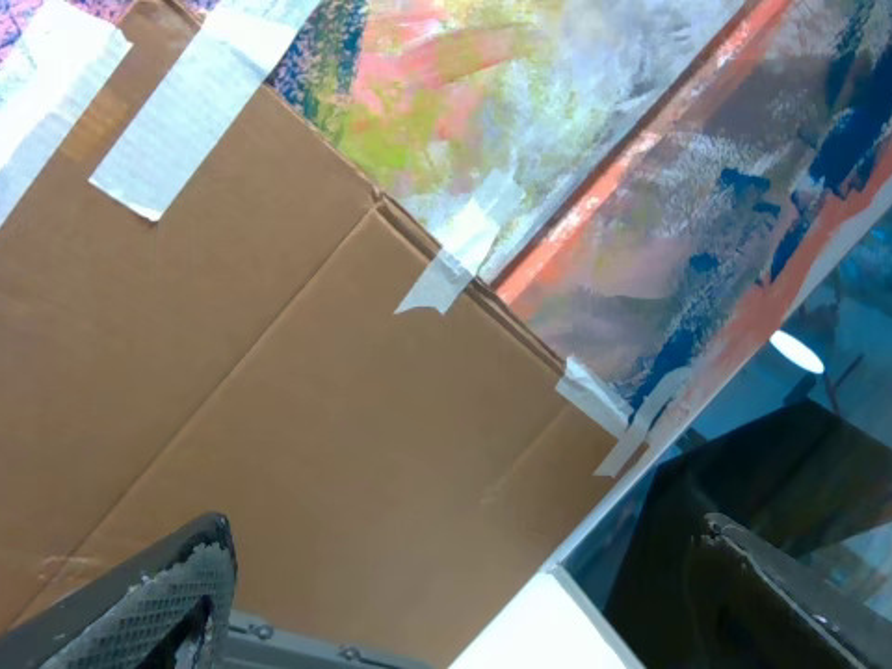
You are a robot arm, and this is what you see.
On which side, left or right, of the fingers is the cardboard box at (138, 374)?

Left.

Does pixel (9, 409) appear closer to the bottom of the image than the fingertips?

No.

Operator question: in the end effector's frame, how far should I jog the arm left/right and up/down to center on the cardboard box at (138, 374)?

Left 9.7 inches / down 6.3 inches.

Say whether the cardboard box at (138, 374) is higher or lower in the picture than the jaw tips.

Higher.

